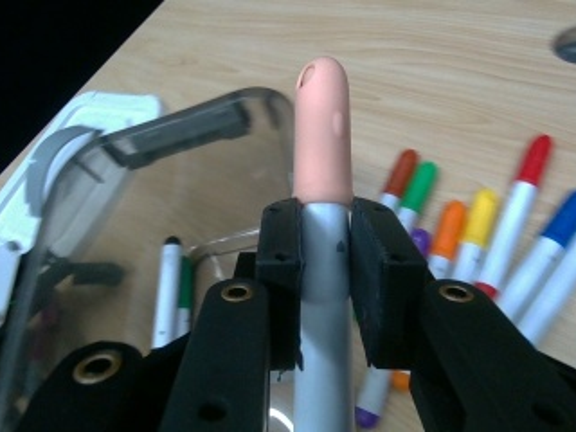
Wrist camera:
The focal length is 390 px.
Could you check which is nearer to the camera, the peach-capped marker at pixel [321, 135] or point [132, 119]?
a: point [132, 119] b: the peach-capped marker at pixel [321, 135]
b
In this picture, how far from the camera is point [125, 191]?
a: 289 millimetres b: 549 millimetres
a
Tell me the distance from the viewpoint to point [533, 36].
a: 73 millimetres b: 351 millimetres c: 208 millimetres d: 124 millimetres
b
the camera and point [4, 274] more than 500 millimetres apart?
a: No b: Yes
a
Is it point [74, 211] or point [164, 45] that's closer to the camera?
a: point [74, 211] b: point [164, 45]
a
